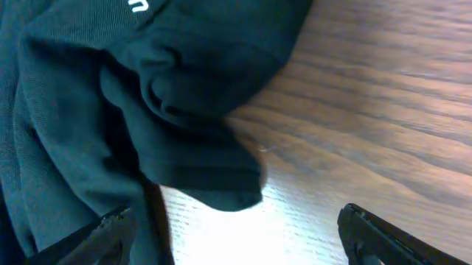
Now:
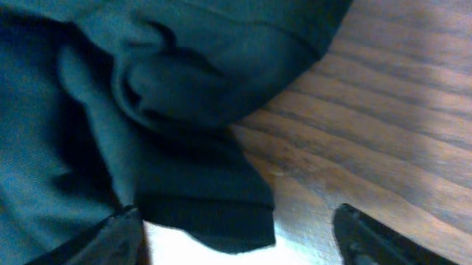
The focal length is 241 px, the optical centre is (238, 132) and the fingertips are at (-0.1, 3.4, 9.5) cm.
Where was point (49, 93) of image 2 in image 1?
[94, 100]
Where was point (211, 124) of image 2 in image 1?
[211, 116]
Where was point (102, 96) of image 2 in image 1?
[132, 101]
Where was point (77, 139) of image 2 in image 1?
[113, 132]
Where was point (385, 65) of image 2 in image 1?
[331, 68]
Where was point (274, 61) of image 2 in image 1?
[252, 70]
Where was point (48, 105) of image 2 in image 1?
[95, 109]
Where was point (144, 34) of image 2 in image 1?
[160, 56]
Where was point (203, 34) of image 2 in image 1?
[201, 53]
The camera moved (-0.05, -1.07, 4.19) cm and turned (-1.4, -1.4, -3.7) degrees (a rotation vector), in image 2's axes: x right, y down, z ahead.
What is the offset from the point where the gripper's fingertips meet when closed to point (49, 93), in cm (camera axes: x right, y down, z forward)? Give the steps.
Match in image 1: (94, 100)
Lens distortion: small
Corrected for the turn = (94, 100) rotated by (1.4, 1.4, 3.7) degrees = (104, 86)
Shift in x = 104 - 49 = 55 px
Pixels from centre = 104 - 238 = -134 px
Depth = (focal length · move right - pixels from centre · move ahead) / shift = (241 · (-0.05) - (-134) · 4.19) / 55 = (-12.05 - (-561.46)) / 55 = 549.41 / 55 = 10.0 cm
Right of the camera ≈ -8.0 cm
Down from the camera ≈ -1.7 cm
From the fingertips = (right, down, depth) - fingertips = (-8.0, -1.7, 10.0) - (-0.1, 3.4, 9.5) = (-7.9, -5.1, 0.5) cm
Between the fingers? no
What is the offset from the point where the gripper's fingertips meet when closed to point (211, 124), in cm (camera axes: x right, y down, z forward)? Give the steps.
Match in image 1: (211, 116)
Lens distortion: small
Corrected for the turn = (211, 116) rotated by (1.4, 1.4, 3.7) degrees = (218, 109)
Shift in y = 109 - 124 = -15 px
Pixels from centre = 109 - 132 = -23 px
Depth = (focal length · move down - pixels from centre · move ahead) / shift = (241 · (-1.07) - (-23) · 4.19) / (-15) = (-257.87 - (-96.37)) / (-15) = -161.5 / (-15) = 10.8 cm
Right of the camera = (x - centre x) · depth / focal length = (211 - 238) · 10.8 / 241 = -1.2 cm
Down from the camera = (y - centre y) · depth / focal length = (124 - 132) · 10.8 / 241 = -0.4 cm
From the fingertips = (right, down, depth) - fingertips = (-1.2, -0.4, 10.8) - (-0.1, 3.4, 9.5) = (-1.1, -3.8, 1.3) cm
Between the fingers? no
